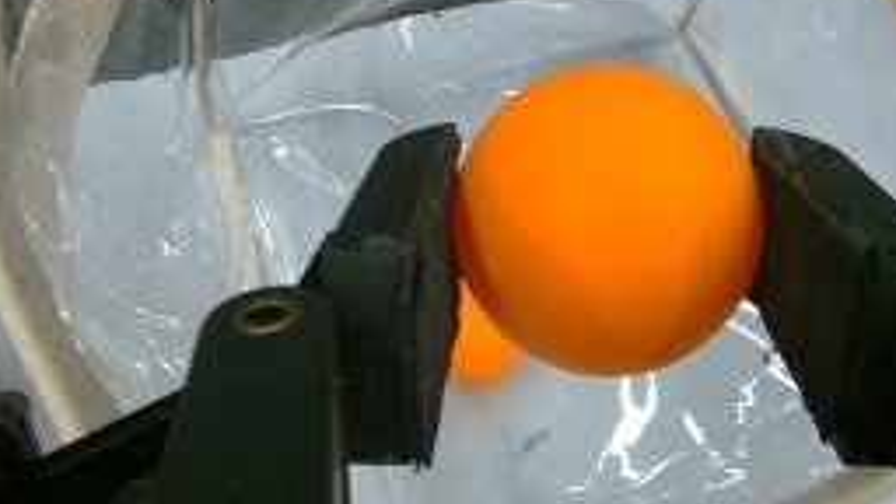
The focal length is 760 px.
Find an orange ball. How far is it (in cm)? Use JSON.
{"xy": [607, 218], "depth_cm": 8.0}
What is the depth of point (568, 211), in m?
0.081
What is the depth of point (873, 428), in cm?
7.4
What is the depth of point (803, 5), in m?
0.413
